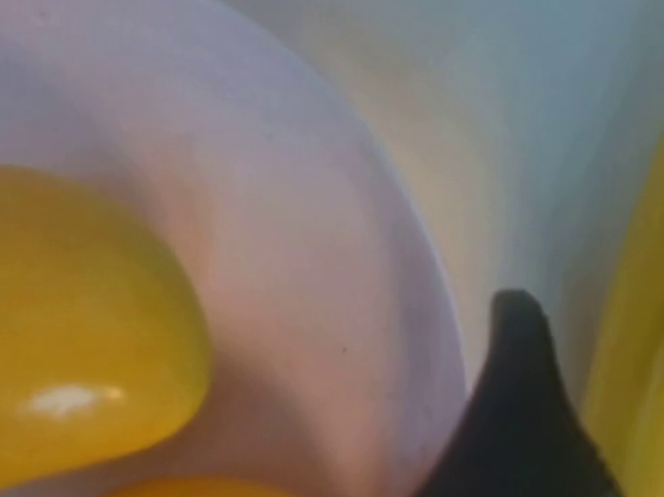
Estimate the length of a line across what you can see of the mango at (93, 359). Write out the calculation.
Actual size ≈ 5.3 cm
Edges: (93, 195), (93, 462)
Size in the image = 462 − 195 = 267 px
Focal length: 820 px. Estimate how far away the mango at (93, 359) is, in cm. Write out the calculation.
Depth = focal length × actual size ÷ size in the image = 820 × 5.3 ÷ 267 = 16.3 cm
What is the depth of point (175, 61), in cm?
18.4
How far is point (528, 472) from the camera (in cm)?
7.2
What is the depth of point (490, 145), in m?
0.19
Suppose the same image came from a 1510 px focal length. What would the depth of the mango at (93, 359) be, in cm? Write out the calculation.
Depth = focal length × actual size ÷ size in the image = 1510 × 5.3 ÷ 267 = 30.0 cm
